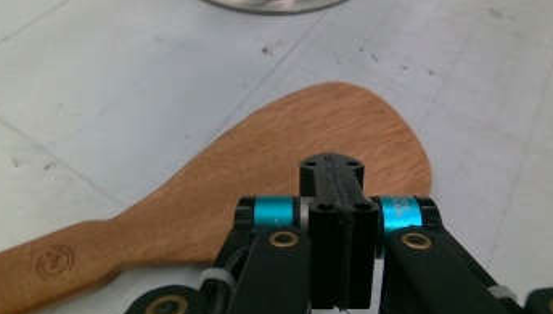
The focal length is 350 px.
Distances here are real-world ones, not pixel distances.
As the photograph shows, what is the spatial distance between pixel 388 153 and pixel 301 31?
0.091 metres

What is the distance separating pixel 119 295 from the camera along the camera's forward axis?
125 mm

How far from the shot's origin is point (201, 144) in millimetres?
158

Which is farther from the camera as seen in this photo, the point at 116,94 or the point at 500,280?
the point at 116,94

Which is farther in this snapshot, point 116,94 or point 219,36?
point 219,36

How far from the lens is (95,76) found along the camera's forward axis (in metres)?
0.178

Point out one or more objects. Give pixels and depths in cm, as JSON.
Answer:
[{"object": "spatula", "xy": [196, 208], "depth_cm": 13.5}]

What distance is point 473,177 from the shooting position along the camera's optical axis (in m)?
0.151

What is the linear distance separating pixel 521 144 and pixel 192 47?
0.172 meters

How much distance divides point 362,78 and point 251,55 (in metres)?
0.059

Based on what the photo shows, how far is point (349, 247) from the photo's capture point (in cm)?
7.1

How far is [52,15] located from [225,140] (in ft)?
0.440

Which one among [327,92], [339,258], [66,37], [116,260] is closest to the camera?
[339,258]

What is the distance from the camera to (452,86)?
179 millimetres

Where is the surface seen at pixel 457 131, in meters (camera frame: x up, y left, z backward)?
(0.012, -0.087, -0.164)

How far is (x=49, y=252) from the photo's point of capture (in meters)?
0.126

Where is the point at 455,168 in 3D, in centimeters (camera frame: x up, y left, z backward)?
(-0.5, -8.1, -15.3)

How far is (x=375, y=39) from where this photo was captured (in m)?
0.195
